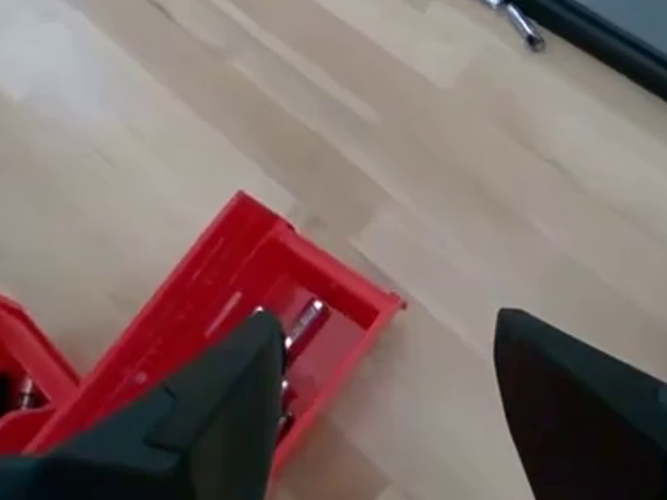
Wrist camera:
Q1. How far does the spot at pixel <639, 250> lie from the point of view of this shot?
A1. Roughly 15.0 inches.

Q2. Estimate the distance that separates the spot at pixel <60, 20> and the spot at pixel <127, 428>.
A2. Roughly 21.0 inches.

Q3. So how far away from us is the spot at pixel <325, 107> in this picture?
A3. Roughly 17.4 inches.

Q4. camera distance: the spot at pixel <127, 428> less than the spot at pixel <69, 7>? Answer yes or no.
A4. Yes.

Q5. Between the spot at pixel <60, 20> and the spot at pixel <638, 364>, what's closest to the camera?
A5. The spot at pixel <638, 364>.

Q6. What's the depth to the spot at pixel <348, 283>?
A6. Roughly 13.3 inches.

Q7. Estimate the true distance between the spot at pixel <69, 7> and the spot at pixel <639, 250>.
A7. Roughly 19.9 inches.

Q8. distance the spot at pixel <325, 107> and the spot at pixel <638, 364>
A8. Roughly 11.1 inches.

